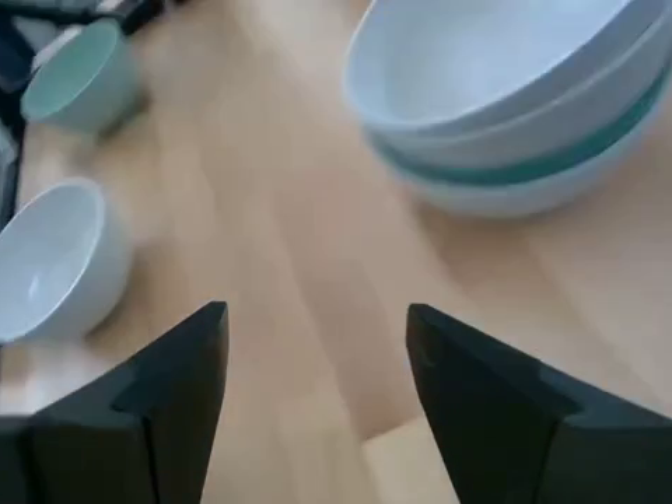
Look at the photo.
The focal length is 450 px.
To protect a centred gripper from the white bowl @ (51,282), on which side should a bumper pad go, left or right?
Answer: Left.
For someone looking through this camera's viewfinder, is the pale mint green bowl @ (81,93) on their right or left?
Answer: Left.
